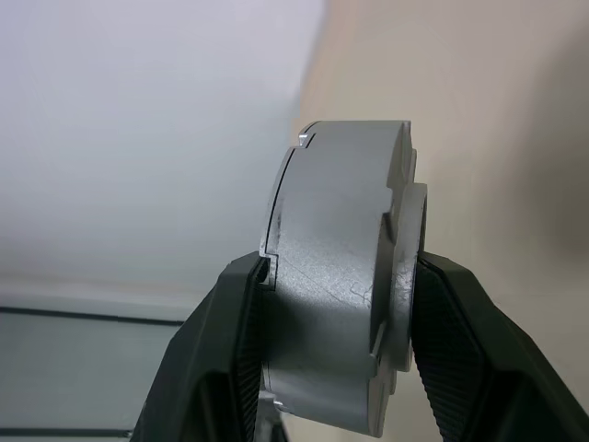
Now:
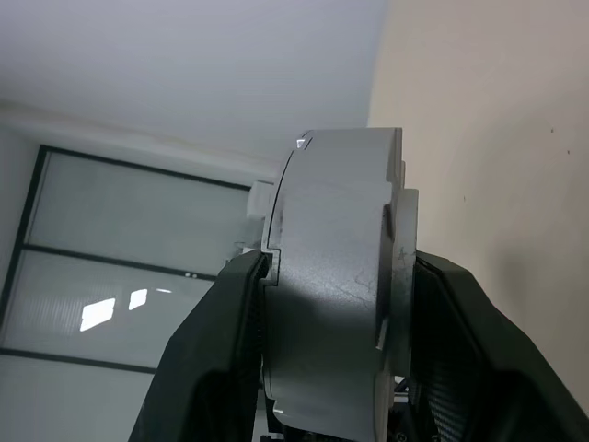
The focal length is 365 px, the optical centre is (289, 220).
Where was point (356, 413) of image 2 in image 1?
on the gripper
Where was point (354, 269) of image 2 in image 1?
moved
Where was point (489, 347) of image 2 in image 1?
on the gripper
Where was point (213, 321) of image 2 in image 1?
on the gripper
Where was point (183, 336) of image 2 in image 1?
on the gripper
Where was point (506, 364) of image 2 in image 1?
on the gripper
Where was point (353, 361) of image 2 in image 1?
on the gripper
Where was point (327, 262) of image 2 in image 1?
moved
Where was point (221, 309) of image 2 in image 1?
on the gripper
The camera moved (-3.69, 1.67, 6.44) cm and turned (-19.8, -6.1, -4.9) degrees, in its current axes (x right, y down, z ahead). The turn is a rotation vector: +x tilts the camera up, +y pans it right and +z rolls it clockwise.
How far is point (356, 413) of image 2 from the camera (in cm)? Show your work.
Same point in image 1: it moves with the camera, so can't triangulate
Depth by eye ≈ 7.4 cm
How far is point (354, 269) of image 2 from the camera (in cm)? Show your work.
Same point in image 1: it moved, so can't triangulate
Depth by eye ≈ 7.3 cm
